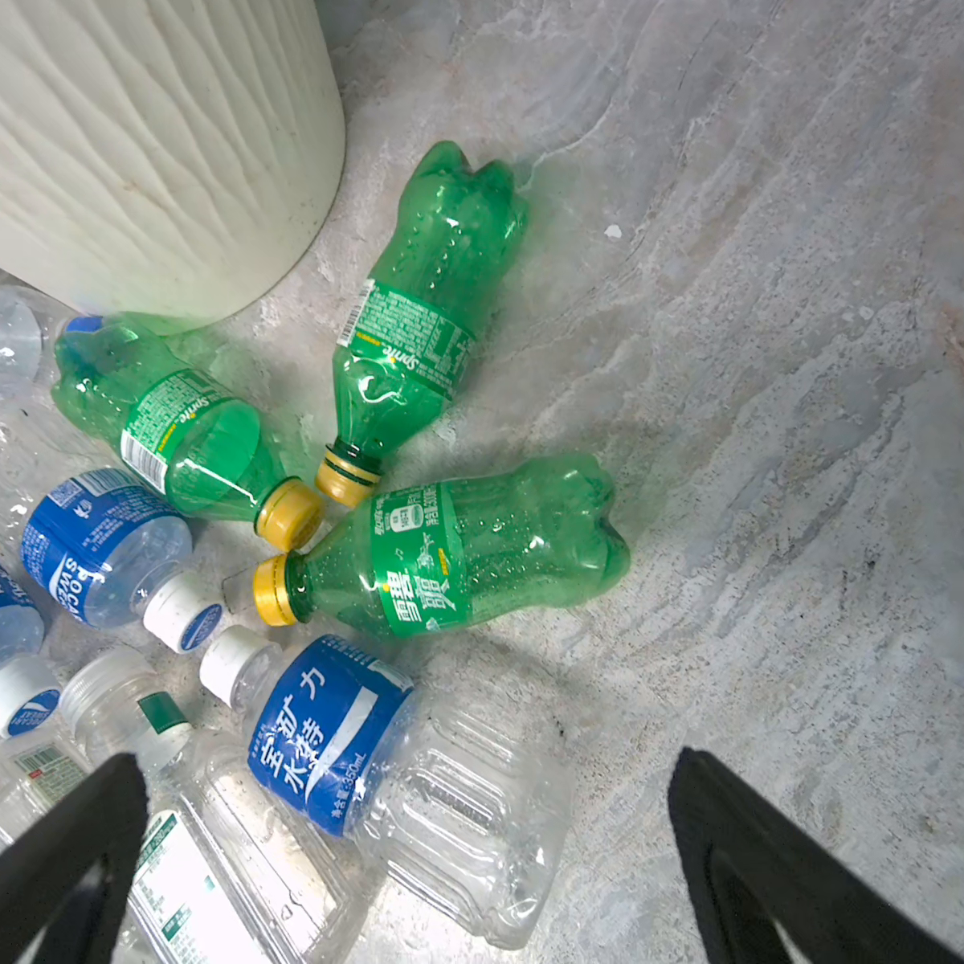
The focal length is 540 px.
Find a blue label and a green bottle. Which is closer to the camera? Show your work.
Blue label: at (337, 697), depth ≈ 21.3 cm
Green bottle: at (422, 309), depth ≈ 23.8 cm
Comparison: 21.3 < 23.8
Answer: blue label
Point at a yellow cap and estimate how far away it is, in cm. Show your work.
Location: (295, 507)
Edge pixels: (271, 544), (309, 486)
Apparent span = √((309 − 271)² + (544 − 486)²) = 69 px
Actual span ≈ 3.0 cm
Distance from the camera = focal length × actual span ÷ apparent span = 540 × 3.0 ÷ 69 = 23.5 cm
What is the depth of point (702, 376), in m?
0.266
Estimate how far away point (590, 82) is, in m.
0.312
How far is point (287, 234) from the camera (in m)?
0.304
